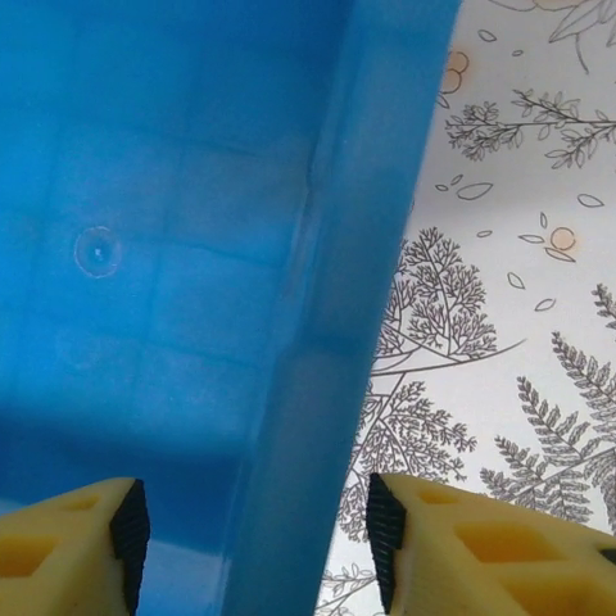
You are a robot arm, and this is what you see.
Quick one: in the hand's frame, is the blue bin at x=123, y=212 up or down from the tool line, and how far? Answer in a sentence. In the tool frame, the up-or-down offset from the tool line to the blue bin is 3.0 centimeters up.
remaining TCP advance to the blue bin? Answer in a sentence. Only counting the approach direction, the blue bin is forward of the fingertip plane by 9.5 centimeters.
